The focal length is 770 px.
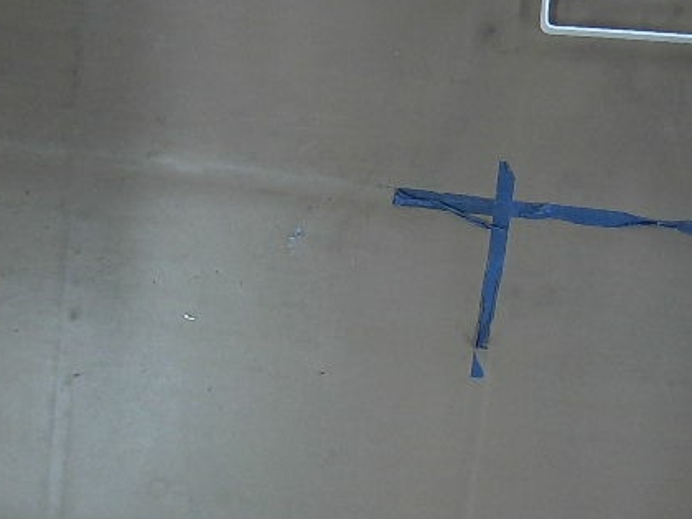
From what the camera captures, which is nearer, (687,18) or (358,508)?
(687,18)

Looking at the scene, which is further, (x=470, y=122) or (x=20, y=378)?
(x=20, y=378)

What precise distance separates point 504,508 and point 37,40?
392mm

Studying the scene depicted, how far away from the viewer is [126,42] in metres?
0.449

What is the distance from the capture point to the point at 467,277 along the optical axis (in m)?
0.451

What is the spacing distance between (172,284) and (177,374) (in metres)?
0.055

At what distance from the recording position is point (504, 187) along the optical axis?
0.445 metres

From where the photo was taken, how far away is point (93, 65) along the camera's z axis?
451 mm

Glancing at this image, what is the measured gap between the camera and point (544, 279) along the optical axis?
1.472ft

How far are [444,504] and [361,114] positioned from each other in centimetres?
24.1

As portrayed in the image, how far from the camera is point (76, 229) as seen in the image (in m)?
0.461

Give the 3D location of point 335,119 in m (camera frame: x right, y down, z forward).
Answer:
(-0.006, -0.081, 0.447)

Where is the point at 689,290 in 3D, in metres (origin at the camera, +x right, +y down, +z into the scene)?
(0.203, 0.018, 0.445)

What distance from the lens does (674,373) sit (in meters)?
0.450

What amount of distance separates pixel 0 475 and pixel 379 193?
0.952 feet

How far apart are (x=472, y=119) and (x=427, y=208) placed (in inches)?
2.26

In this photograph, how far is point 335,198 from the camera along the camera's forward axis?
1.480 feet

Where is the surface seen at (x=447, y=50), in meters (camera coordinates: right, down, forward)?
(0.058, -0.120, 0.440)

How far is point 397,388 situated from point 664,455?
0.167 metres

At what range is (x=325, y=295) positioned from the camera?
457 millimetres
